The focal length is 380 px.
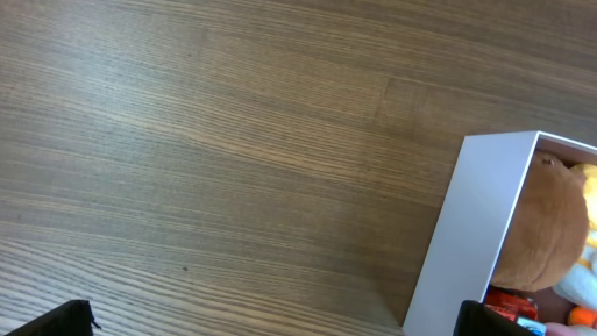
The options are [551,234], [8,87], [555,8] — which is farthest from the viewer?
[555,8]

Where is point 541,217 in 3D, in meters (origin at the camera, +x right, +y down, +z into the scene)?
(0.173, 0.036, 0.276)

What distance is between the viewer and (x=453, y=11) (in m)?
0.349

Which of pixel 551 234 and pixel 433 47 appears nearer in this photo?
pixel 551 234

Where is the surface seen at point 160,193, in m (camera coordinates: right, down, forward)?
(-0.122, 0.023, 0.326)

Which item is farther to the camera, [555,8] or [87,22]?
[555,8]

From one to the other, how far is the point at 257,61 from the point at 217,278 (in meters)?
0.197

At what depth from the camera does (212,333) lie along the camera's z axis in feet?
1.102

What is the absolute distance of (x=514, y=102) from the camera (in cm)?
35.8

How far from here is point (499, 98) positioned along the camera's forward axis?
0.356m

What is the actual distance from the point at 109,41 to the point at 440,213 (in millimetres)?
330

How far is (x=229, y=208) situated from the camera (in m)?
0.333

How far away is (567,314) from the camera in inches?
14.27

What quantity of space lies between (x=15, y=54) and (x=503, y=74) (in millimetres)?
428

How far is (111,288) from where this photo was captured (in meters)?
0.324

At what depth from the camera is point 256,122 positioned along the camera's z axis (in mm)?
333

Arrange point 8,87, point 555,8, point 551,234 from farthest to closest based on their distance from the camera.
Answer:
point 555,8, point 8,87, point 551,234

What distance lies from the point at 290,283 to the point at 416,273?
11.8 cm

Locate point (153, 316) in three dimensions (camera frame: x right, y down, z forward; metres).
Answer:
(-0.132, 0.135, 0.329)

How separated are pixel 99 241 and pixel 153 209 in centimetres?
5.5

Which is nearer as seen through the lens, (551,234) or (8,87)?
(551,234)

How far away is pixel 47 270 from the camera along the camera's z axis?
31.8 centimetres

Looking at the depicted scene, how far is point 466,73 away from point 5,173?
41.7 centimetres
